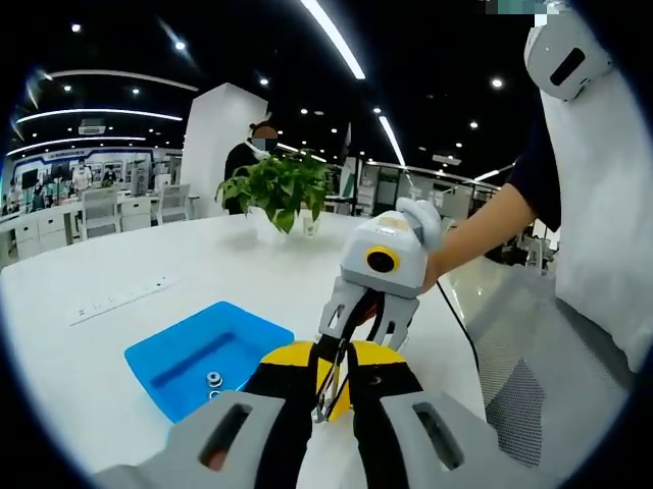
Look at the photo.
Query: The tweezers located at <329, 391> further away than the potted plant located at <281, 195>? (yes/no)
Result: no
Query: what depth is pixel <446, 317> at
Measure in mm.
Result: The depth is 381 mm.
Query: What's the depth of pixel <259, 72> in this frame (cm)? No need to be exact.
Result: I'd estimate 248 cm.
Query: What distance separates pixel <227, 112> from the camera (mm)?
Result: Approximately 2538 mm.
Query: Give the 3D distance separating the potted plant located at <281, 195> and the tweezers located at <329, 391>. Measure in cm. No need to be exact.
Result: Somewhere around 59 cm.
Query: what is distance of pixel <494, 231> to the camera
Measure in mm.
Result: Pixel <494, 231> sits about 223 mm away.
